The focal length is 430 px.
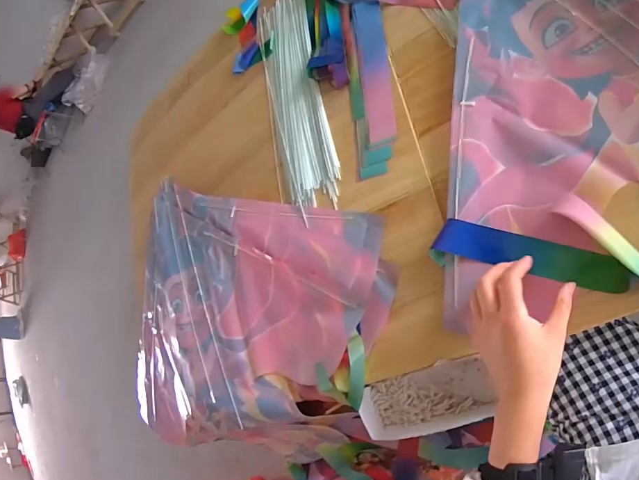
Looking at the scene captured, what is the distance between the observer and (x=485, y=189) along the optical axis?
0.441m

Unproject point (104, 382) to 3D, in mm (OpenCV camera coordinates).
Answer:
(-1151, 654, 1904)

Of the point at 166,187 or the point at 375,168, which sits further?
the point at 166,187

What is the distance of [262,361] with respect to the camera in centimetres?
63.4

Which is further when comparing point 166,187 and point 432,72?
point 166,187

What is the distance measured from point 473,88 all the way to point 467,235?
175 mm

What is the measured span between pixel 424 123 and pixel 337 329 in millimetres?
275

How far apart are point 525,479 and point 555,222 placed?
25.9 centimetres

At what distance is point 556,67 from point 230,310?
57.2 centimetres

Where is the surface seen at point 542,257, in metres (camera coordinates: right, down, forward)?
(0.226, 0.016, 0.396)

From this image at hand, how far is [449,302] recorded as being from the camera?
1.470 ft

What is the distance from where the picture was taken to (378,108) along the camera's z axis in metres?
0.540

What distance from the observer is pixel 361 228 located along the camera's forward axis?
0.538 meters

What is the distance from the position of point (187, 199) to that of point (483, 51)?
1.845 ft

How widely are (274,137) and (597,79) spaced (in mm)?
467

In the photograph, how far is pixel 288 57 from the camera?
2.159 ft

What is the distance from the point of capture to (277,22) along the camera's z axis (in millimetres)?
692

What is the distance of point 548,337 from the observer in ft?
1.100

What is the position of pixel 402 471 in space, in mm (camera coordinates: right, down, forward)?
(127, 420, 693)

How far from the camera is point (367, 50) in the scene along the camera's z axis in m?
0.563
